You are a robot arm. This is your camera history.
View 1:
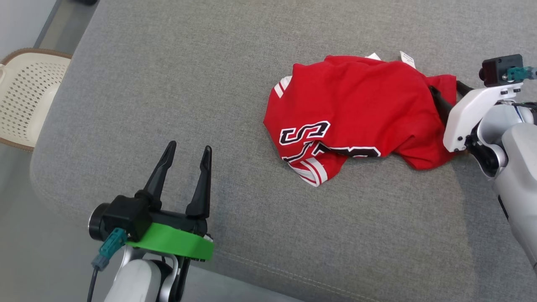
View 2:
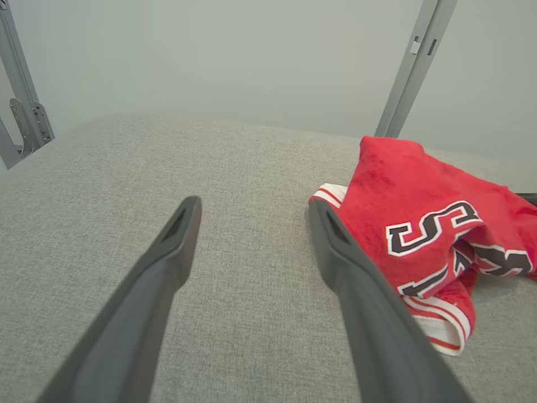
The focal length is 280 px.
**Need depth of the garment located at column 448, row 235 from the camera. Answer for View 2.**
6.6 inches

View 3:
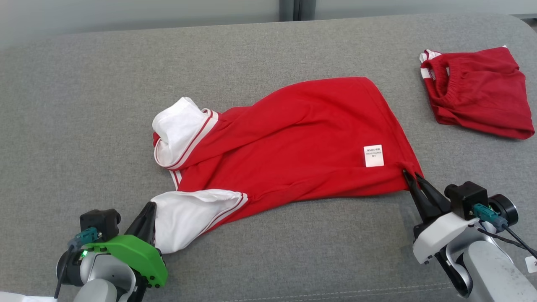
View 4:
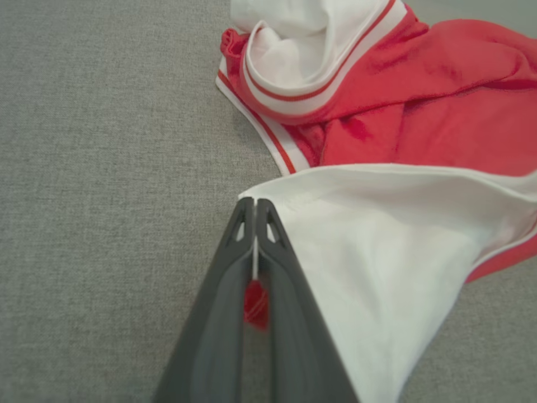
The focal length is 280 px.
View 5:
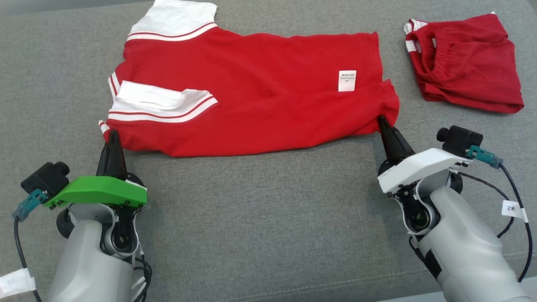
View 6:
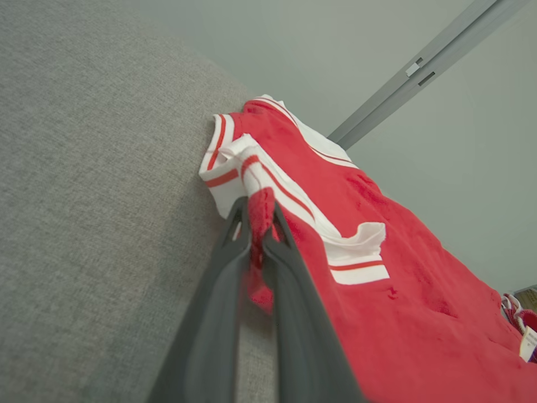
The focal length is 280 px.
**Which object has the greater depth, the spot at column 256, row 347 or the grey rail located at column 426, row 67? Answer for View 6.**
the grey rail located at column 426, row 67

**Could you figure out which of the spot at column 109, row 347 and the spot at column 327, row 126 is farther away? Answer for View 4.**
the spot at column 327, row 126

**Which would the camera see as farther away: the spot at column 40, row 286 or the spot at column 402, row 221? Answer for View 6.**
the spot at column 402, row 221

